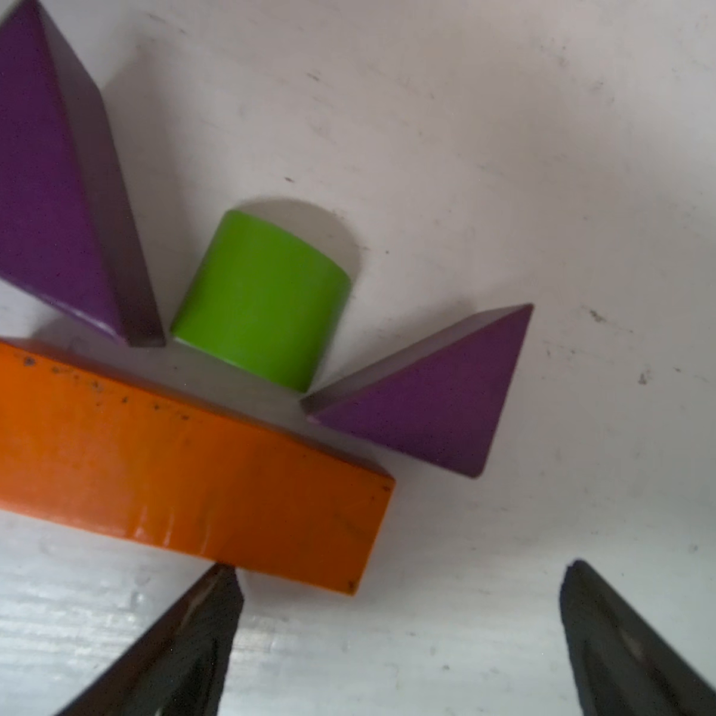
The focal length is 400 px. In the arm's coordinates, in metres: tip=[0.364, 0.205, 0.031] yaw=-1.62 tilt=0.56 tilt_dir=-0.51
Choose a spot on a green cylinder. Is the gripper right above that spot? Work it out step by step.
Green cylinder: at (260, 298)
Going straight down, the gripper lands at: (383, 546)
Offset right in the picture ≈ -0.033 m
Offset up in the picture ≈ 0.061 m
Picture right, in the arm's axes = (cos(yaw), sin(yaw)) = (cos(-1.62), sin(-1.62)) = (-0.049, -0.999)
Picture up, in the arm's axes = (-sin(yaw), cos(yaw)) = (0.999, -0.049)
Move = offset right · picture right + offset up · picture up = -0.033 · (-0.049, -0.999) + 0.061 · (0.999, -0.049) = (0.063, 0.030) m
New position = tip + move = (0.364, 0.205) + (0.063, 0.030) = (0.427, 0.235) m
Distance to move = √(0.063² + 0.030²) = 0.070 m
Lined up (within 0.02 m)? 0.070 ≥ 0.02, so no
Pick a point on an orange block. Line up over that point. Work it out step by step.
Orange block: at (160, 465)
Going straight down, the gripper lands at: (383, 546)
Offset right in the picture ≈ -0.053 m
Offset up in the picture ≈ 0.027 m
Picture right, in the arm's axes = (cos(yaw), sin(yaw)) = (cos(-1.62), sin(-1.62)) = (-0.049, -0.999)
Picture up, in the arm's axes = (-sin(yaw), cos(yaw)) = (0.999, -0.049)
Move = offset right · picture right + offset up · picture up = -0.053 · (-0.049, -0.999) + 0.027 · (0.999, -0.049) = (0.030, 0.052) m
New position = tip + move = (0.364, 0.205) + (0.030, 0.052) = (0.394, 0.257) m
Distance to move = √(0.030² + 0.052²) = 0.060 m
Lined up before moving (within 0.02 m)? 0.060 ≥ 0.02, so no
